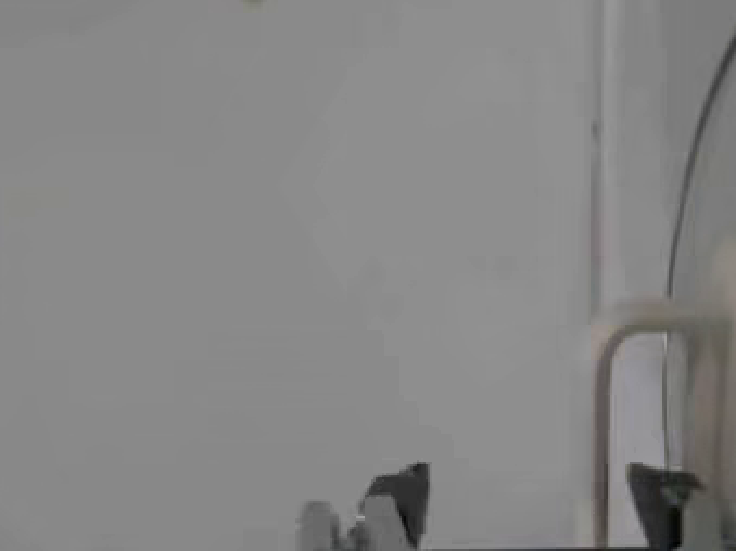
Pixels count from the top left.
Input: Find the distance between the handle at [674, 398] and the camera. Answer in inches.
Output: Roughly 13.2 inches from the viewpoint.
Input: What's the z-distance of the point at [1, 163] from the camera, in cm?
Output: Somewhere near 59.9 centimeters.
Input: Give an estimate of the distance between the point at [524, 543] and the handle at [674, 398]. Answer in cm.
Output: It comes to 29.5 centimeters.
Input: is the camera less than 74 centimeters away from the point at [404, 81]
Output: Yes.
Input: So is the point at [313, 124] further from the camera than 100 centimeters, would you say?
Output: No.
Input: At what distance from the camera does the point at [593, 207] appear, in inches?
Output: That's 21.2 inches.
